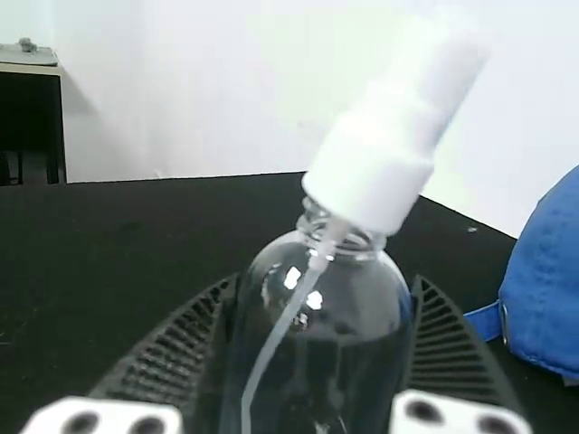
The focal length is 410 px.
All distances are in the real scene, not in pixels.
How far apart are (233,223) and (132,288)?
0.10 meters

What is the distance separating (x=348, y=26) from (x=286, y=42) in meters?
0.14

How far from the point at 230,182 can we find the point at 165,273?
159 millimetres

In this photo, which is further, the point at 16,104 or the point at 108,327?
the point at 16,104

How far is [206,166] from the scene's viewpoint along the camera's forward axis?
1.04 m

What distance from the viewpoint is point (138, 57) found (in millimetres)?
1272

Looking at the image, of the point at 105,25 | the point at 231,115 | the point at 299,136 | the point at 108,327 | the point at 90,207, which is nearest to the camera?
the point at 108,327

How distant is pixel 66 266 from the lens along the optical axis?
0.23 meters

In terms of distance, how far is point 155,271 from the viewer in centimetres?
23.7

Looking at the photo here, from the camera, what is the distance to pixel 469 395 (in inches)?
3.11

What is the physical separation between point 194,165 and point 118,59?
0.59 m

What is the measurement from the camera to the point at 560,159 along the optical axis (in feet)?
1.21

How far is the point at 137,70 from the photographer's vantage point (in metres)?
1.31

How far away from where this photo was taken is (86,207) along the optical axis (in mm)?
296

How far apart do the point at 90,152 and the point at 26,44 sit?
452 mm

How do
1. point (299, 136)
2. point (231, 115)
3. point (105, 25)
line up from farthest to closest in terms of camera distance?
point (105, 25) > point (231, 115) > point (299, 136)

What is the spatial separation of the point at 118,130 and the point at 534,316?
1.60 metres

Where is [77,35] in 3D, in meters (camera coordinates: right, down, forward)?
(-0.766, -0.658, 1.528)

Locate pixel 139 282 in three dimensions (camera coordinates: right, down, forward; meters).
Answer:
(-0.079, 0.038, 0.226)

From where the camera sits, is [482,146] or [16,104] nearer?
[482,146]

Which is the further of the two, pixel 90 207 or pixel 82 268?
pixel 90 207

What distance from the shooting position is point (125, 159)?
1.61 metres

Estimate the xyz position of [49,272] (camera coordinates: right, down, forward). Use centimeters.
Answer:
(-12.7, 3.2, 22.4)
